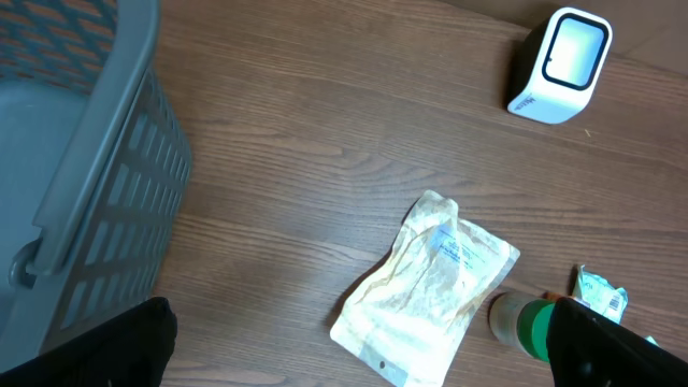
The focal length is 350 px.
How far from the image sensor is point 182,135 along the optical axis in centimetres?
34.1

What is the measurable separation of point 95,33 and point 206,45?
7.98 inches

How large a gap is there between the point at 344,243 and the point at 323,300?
7.4 centimetres

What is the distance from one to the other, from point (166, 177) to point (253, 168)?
0.426 feet

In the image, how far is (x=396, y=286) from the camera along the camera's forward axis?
42.1 centimetres

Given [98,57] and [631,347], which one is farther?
[98,57]

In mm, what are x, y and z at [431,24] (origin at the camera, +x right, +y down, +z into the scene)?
(125, -247, 502)

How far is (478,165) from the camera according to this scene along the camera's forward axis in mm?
482

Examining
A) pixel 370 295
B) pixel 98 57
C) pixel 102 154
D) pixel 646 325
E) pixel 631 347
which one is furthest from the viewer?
pixel 646 325

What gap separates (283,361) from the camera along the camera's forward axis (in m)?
0.41

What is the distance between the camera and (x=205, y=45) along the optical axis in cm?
44.9

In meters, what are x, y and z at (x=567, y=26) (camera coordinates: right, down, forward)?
(0.278, -0.211, 0.432)

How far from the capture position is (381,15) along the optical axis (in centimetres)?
49.2

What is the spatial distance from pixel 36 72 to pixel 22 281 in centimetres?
32.1

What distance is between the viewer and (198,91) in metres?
0.44

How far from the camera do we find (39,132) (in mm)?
383

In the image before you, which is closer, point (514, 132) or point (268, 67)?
point (268, 67)
